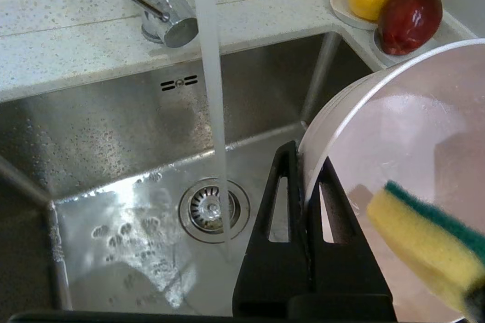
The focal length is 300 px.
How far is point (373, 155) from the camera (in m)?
0.182
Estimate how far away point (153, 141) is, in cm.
46.3
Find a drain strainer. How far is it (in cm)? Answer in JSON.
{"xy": [201, 220], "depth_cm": 49.2}
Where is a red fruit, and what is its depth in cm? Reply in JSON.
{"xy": [409, 20], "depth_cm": 37.0}
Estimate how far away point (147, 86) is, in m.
0.383
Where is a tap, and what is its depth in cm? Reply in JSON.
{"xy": [170, 24], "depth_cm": 30.1}
